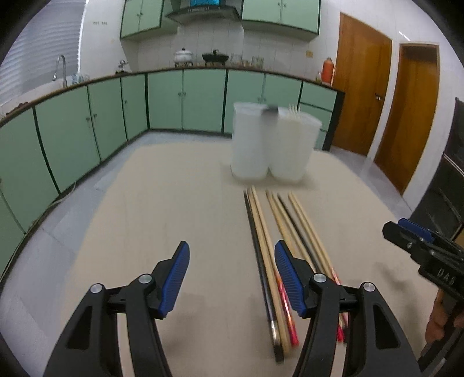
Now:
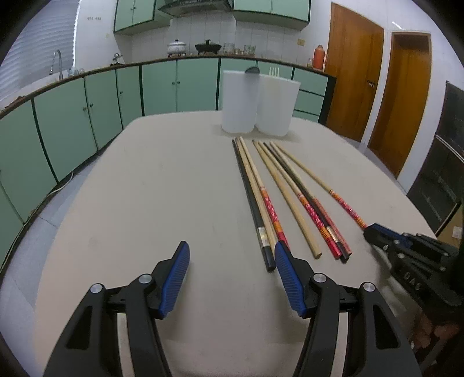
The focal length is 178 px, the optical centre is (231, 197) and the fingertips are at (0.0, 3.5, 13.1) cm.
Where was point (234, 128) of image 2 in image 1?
[245, 172]
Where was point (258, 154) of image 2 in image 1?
[272, 213]
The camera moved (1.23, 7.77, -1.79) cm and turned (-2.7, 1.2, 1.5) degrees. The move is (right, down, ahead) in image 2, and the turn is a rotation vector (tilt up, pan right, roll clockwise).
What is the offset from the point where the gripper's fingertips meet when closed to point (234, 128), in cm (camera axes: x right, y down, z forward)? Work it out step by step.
Same point in image 1: (245, 172)
Lens distortion: too large to triangulate
Estimated depth: about 33.1 cm
Right of the camera: about 0.4 cm
Down from the camera: about -13.5 cm
Offset = (right, down, depth) - fingertips = (0.4, -13.5, 33.1) - (0.0, 3.5, 13.1) = (0.4, -17.0, 20.0) cm
Between the fingers? no
